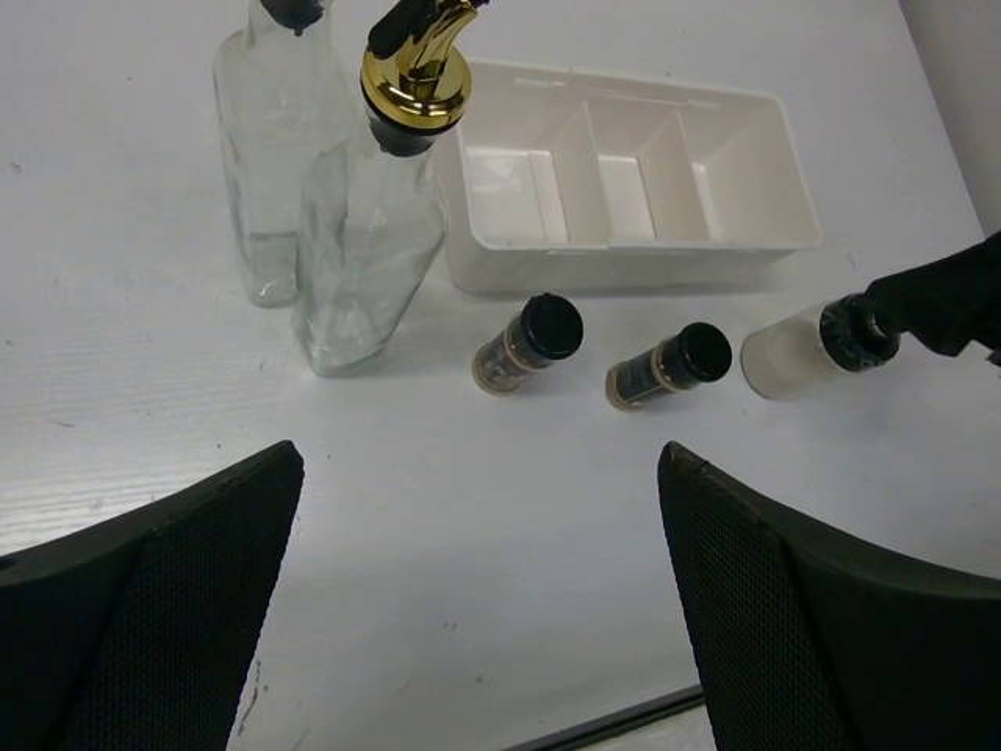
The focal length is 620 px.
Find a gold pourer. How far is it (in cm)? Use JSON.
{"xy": [415, 80], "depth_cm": 18.3}
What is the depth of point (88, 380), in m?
0.368
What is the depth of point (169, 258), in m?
0.401
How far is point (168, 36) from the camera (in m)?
0.438
